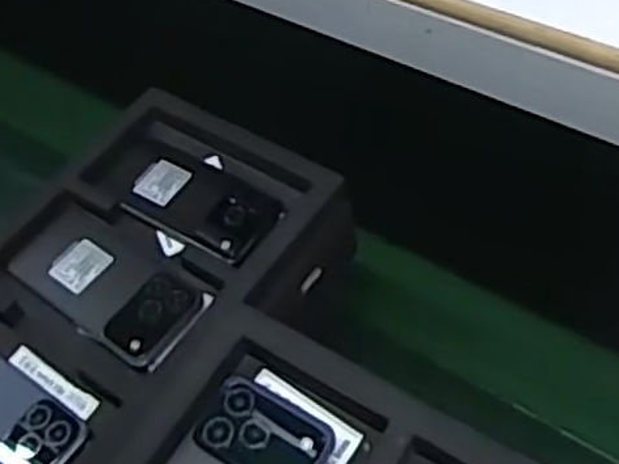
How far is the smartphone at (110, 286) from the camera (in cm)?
68.2
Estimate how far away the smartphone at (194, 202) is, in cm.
73.1
